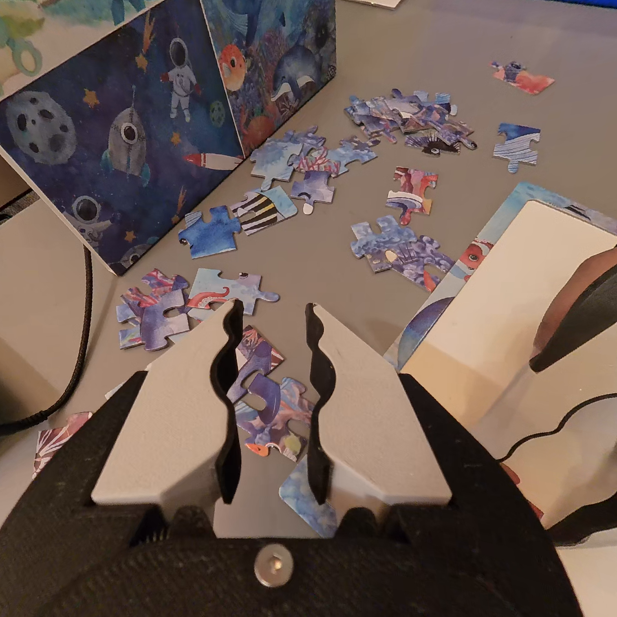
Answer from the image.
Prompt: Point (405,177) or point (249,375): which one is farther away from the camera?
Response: point (405,177)

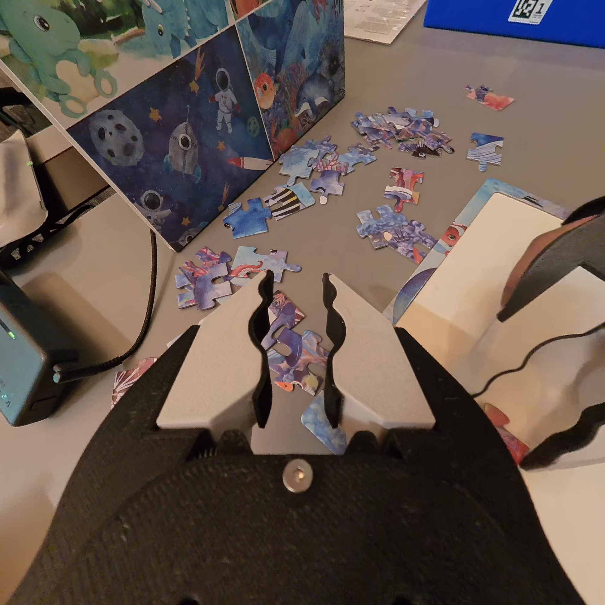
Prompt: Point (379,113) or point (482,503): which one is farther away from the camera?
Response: point (379,113)

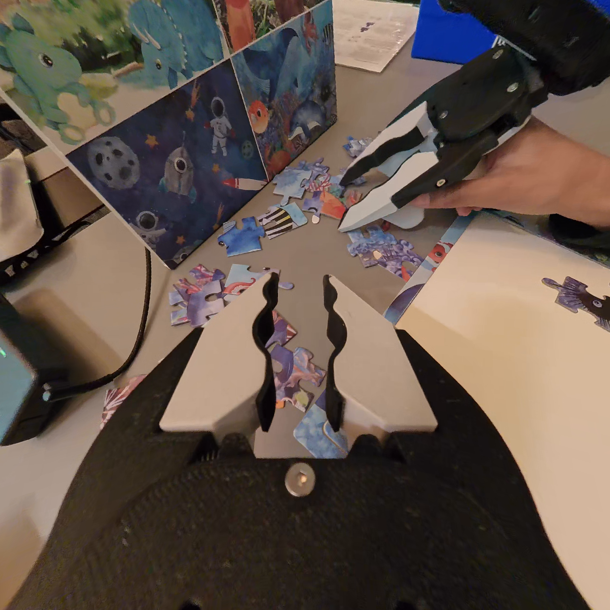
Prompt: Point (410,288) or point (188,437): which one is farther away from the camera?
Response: point (410,288)

